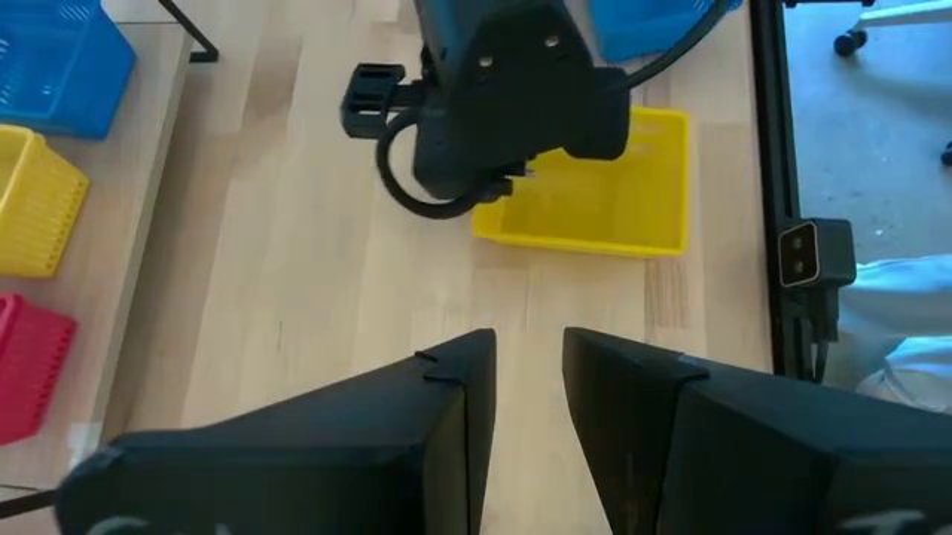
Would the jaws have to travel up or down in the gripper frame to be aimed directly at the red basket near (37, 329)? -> down
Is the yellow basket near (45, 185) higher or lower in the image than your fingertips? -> higher
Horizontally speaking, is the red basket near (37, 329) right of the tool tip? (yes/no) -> no
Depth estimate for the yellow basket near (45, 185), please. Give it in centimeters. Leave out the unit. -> 37.1
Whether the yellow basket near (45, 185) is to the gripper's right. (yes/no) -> no
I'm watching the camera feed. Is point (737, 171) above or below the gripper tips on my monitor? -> above
